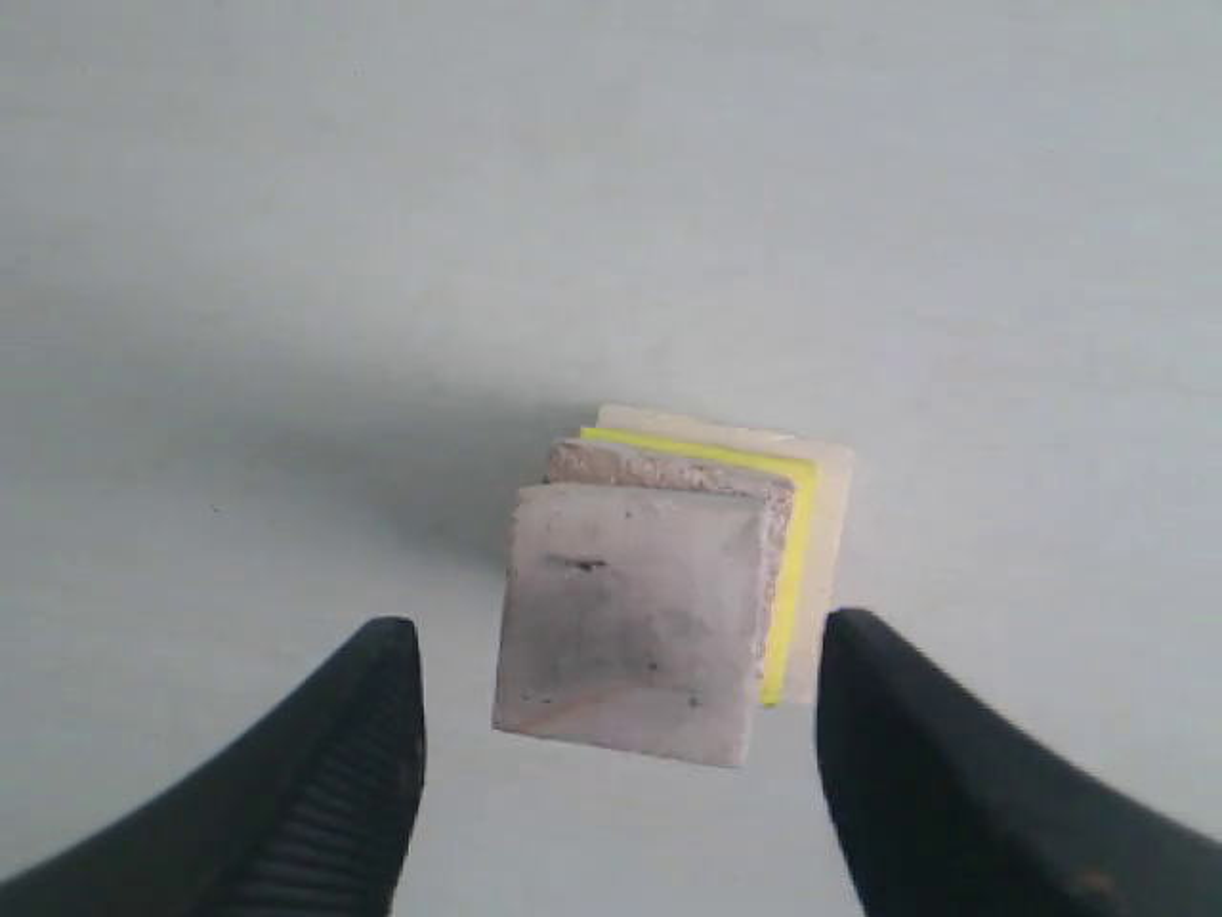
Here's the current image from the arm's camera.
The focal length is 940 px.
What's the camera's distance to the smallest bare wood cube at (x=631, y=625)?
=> The distance from the camera to the smallest bare wood cube at (x=631, y=625) is 14.3 cm.
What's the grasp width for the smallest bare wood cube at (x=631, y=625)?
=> The width of the smallest bare wood cube at (x=631, y=625) is 3.9 cm.
